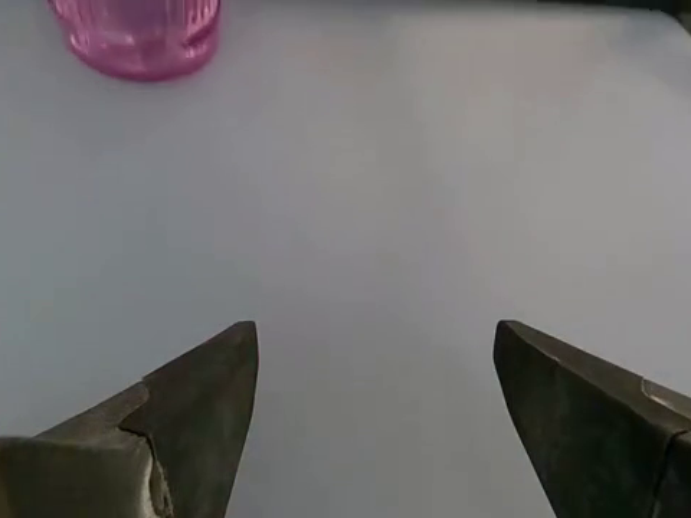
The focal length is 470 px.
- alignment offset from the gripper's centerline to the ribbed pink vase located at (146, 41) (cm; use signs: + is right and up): [-8, 8]
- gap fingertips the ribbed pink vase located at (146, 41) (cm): 15
